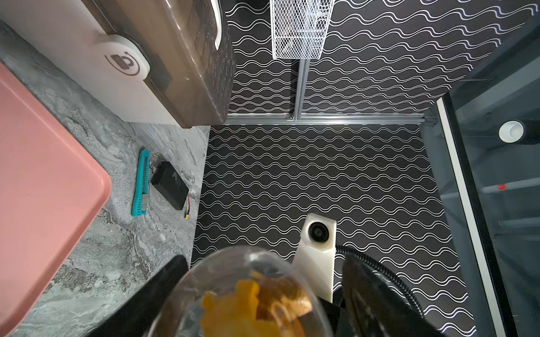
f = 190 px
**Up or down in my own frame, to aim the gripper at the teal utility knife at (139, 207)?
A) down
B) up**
A

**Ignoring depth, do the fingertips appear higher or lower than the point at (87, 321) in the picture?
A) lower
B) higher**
B

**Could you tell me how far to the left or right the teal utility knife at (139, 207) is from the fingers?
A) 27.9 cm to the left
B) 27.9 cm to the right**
A

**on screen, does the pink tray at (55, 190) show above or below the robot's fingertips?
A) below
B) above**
B

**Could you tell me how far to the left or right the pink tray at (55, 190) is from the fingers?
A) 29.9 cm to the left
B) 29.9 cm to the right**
A

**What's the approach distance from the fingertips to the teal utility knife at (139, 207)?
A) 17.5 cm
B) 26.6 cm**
B

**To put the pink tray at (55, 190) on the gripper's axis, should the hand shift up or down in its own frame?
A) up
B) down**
B

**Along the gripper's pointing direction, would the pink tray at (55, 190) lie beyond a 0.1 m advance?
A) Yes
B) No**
A

